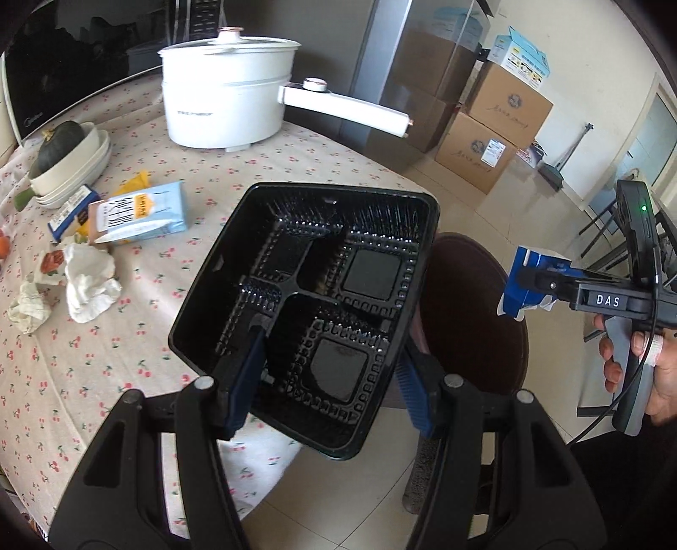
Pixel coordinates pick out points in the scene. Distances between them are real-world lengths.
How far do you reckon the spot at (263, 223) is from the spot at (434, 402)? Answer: 138 mm
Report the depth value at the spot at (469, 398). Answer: 65 mm
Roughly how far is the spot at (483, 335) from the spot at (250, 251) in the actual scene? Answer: 425 mm
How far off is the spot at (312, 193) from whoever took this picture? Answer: 138 mm
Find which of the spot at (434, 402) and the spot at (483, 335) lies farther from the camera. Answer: the spot at (483, 335)
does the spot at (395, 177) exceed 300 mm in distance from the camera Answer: yes
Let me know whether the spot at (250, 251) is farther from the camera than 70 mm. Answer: yes
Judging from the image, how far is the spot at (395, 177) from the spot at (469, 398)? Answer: 391 mm
